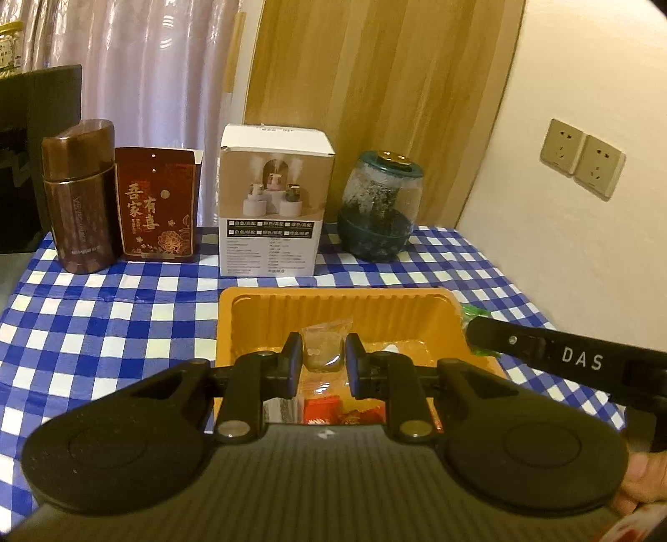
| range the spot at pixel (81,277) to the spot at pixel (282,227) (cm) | 30.1 |
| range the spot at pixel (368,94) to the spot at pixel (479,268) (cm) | 39.2 |
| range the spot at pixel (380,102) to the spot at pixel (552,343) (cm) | 47.7 |
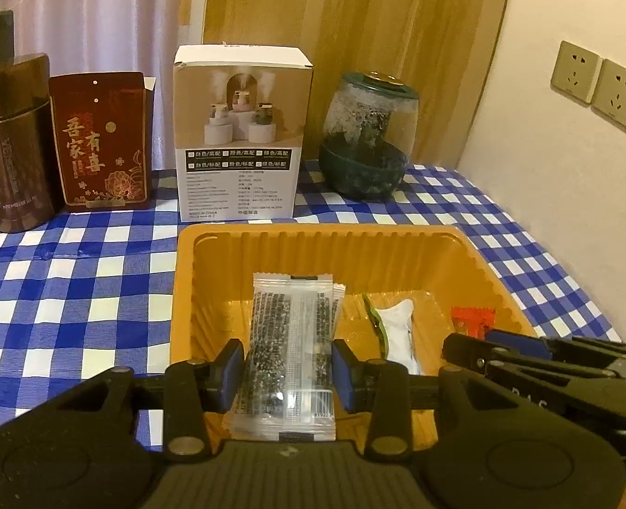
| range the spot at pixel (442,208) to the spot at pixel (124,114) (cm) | 45.6 |
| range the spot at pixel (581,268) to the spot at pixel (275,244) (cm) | 48.4 |
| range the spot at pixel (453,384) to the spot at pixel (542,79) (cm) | 60.3 |
